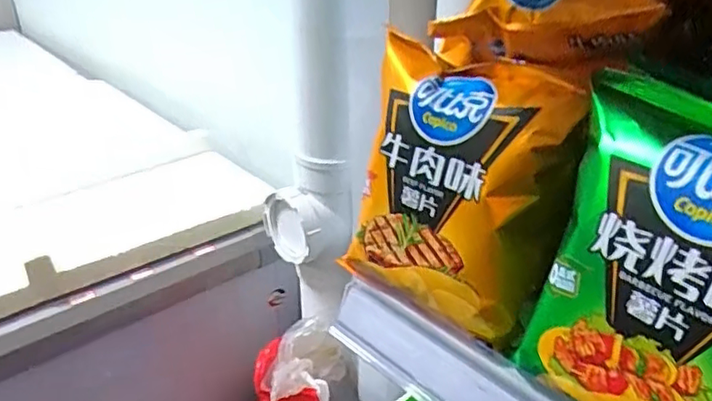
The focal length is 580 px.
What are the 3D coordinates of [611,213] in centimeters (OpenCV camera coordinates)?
(12.3, 0.6, 27.9)

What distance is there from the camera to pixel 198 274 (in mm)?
964

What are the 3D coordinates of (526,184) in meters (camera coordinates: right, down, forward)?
(0.094, -0.009, 0.320)

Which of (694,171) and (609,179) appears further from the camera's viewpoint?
(609,179)

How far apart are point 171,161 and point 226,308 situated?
35.0 cm

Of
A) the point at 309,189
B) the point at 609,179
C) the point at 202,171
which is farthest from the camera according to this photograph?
the point at 202,171

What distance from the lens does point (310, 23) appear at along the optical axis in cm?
70.3

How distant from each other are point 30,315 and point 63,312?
0.049 meters

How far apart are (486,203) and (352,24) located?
17.56 inches

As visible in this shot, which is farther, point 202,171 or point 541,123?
point 202,171

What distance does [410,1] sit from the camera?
1.937ft

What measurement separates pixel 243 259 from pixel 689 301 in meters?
0.833

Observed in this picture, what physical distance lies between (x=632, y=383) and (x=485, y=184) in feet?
0.403

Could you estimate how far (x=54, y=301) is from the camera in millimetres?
826

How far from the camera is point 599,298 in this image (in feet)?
0.943

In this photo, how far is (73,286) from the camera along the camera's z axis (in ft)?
2.764

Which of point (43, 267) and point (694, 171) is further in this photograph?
point (43, 267)

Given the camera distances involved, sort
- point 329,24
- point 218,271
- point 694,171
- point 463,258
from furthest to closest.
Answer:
point 218,271 > point 329,24 > point 463,258 > point 694,171

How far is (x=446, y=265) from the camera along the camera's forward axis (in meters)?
0.349

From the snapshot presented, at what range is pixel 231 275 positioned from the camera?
1019mm

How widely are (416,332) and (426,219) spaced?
8.1 cm

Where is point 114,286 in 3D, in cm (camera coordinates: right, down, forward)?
(-36.5, 13.0, 87.8)

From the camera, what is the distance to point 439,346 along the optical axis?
37.2cm
